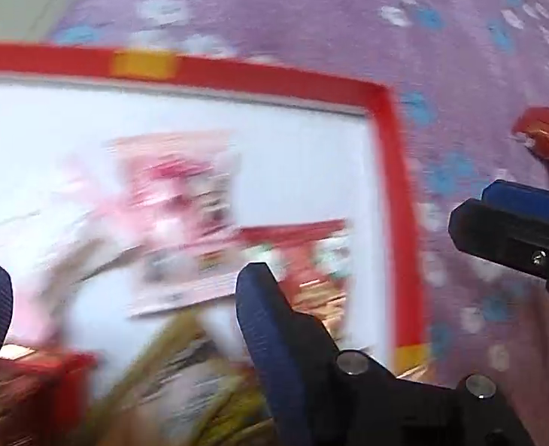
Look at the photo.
Tell me the distance from the viewpoint to pixel (436, 347). (in mm) Format: JSON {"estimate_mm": 237}
I want the one farther from the camera, pixel (437, 45) or pixel (471, 323). Format: JSON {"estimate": "pixel (437, 45)"}
Could you estimate how far pixel (122, 66) is from the camera? (in mm) Format: JSON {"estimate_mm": 192}
Please tell me the depth of pixel (265, 92) as seen from the camera. (in mm) Format: JSON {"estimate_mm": 220}
Tell me how far into the scene pixel (407, 263) sits, measured from the camera. (in mm) Format: JSON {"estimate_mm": 210}
